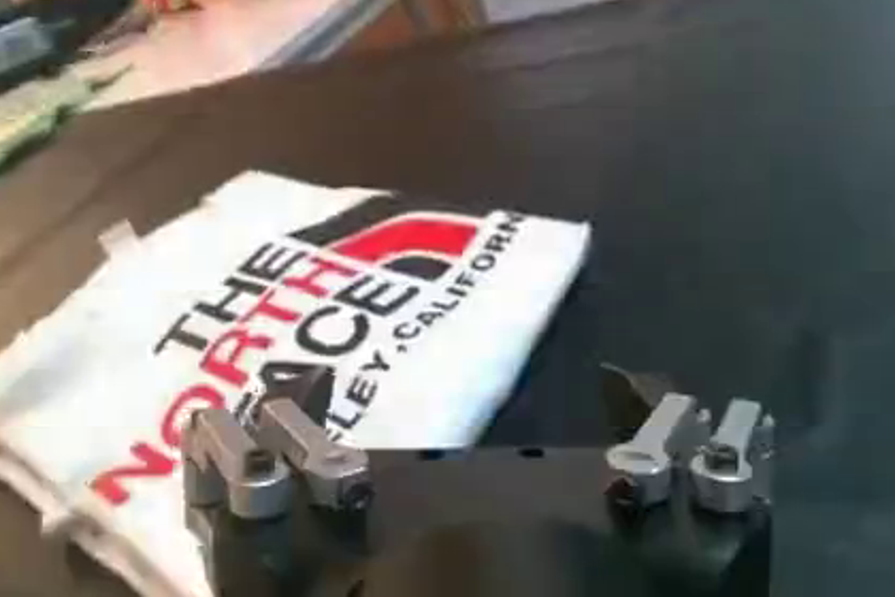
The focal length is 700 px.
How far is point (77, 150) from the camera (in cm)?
82.9
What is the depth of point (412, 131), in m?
0.53
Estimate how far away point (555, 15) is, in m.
0.63
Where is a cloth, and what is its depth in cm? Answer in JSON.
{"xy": [373, 284], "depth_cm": 32.8}
